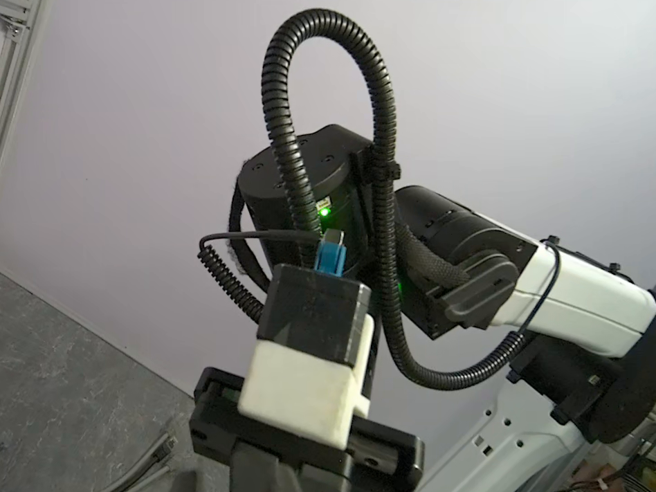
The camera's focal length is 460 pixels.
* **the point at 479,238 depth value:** 0.295 m
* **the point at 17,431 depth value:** 0.485 m
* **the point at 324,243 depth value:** 0.173 m
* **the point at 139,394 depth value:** 0.653 m
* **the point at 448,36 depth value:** 0.678 m
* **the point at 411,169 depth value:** 0.708 m
